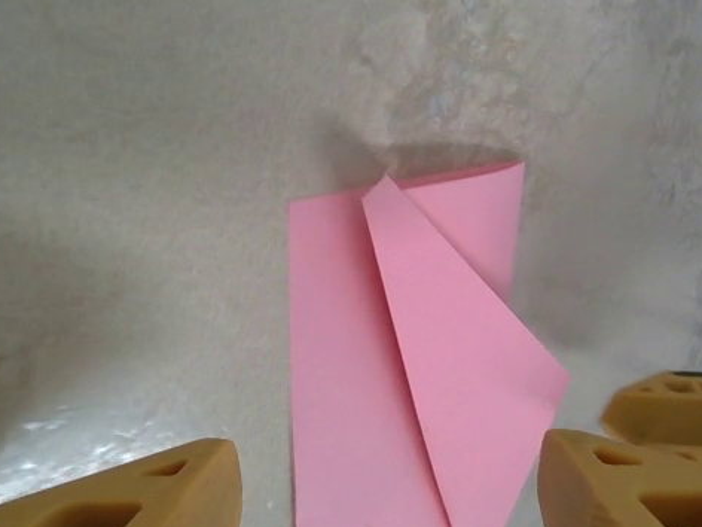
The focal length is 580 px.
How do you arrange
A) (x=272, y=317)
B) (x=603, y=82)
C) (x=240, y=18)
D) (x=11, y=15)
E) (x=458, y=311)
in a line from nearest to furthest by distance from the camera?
(x=11, y=15) < (x=240, y=18) < (x=272, y=317) < (x=458, y=311) < (x=603, y=82)

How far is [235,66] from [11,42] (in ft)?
0.123

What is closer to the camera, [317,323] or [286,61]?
[286,61]

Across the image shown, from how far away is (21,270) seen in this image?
0.092 meters

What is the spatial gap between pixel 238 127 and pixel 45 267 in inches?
1.66

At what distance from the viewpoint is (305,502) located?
156 millimetres

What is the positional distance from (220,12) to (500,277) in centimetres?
13.1

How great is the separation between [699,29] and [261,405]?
0.984 feet

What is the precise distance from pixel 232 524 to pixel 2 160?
2.58 inches

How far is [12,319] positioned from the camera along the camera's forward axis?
3.66 inches

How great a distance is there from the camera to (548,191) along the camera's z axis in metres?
0.212

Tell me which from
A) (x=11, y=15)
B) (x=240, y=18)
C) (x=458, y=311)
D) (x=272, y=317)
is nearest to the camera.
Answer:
(x=11, y=15)

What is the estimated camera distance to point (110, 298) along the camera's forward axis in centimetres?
10.3

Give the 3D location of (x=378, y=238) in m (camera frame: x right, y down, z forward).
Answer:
(0.007, -0.006, 0.146)

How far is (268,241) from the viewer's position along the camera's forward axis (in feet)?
0.409

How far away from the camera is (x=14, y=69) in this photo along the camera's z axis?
3.30 inches

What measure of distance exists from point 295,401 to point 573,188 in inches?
5.75

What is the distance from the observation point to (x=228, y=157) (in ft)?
0.369

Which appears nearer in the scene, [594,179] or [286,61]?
[286,61]

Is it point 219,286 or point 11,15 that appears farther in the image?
point 219,286

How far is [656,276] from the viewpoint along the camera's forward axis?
34.2 centimetres

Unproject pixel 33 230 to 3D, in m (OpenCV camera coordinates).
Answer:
(-0.049, -0.005, 0.091)

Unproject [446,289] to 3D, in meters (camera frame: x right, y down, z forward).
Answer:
(0.028, 0.007, 0.166)
